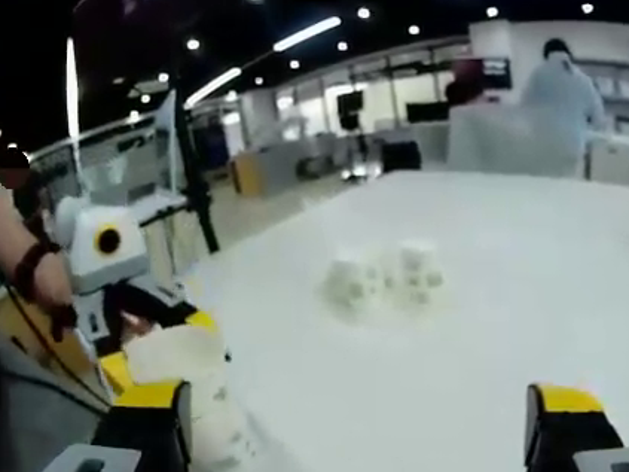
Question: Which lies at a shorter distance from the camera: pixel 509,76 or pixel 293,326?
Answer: pixel 293,326

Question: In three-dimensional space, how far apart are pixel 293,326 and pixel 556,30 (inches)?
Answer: 208.4in

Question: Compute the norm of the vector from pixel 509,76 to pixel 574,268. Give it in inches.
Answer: 114.9in

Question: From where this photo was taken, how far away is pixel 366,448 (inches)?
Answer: 8.2in

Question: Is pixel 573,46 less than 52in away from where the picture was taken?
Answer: no

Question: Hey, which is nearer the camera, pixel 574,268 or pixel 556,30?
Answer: pixel 574,268

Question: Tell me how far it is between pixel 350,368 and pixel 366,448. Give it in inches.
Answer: 4.0in

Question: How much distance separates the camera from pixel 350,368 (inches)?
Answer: 11.9in

